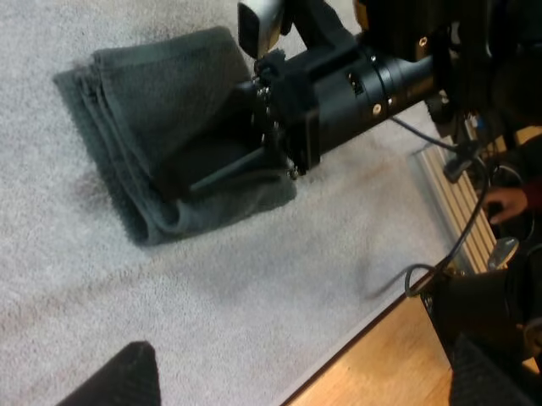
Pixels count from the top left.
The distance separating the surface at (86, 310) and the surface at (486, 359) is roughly 28.2 cm.
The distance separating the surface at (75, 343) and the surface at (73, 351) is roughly 0.4 cm.
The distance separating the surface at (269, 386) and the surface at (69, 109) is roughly 24.2 cm.
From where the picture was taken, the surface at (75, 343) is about 31.0 cm away.
